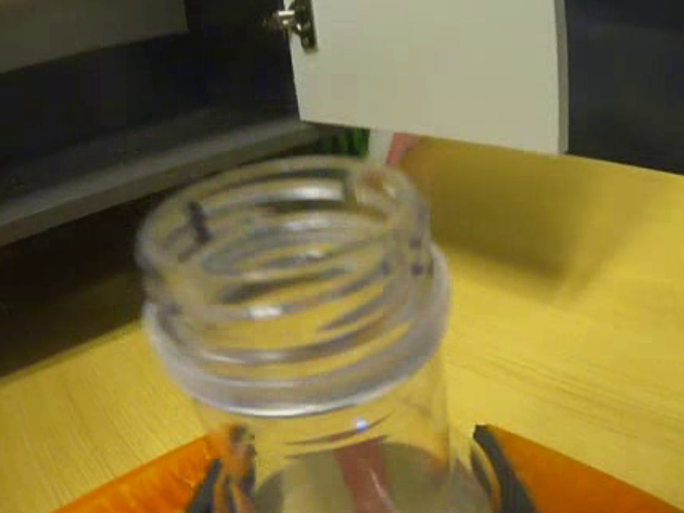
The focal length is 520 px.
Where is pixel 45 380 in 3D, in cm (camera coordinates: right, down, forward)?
(-24.2, 11.9, 35.9)

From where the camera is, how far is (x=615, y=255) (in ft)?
1.38

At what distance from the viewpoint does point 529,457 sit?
12.2cm

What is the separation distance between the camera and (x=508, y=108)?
0.927ft

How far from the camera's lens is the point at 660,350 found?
30.4 centimetres

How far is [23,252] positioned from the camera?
0.59m

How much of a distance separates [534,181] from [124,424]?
0.53 metres

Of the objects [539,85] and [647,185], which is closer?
[539,85]

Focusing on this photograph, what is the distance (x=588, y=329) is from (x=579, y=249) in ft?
0.42

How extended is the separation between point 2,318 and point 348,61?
44.4 centimetres

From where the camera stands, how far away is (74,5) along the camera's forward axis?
0.45 meters

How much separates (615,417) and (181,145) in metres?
0.41

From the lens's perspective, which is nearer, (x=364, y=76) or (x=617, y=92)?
(x=364, y=76)

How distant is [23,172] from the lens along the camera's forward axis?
442mm

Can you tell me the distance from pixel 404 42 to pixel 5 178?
0.40 m

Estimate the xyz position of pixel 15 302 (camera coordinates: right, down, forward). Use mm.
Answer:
(-356, 62, 476)

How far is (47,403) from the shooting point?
1.099 ft

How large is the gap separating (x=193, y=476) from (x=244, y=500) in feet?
0.08

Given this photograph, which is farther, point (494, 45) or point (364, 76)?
point (364, 76)

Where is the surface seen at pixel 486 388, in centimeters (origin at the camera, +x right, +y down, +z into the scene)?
(9.0, 9.6, 30.6)

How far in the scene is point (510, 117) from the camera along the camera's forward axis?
0.934ft

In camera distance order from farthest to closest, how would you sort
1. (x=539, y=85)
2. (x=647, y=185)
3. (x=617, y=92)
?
1. (x=617, y=92)
2. (x=647, y=185)
3. (x=539, y=85)

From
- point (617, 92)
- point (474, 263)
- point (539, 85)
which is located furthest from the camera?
point (617, 92)
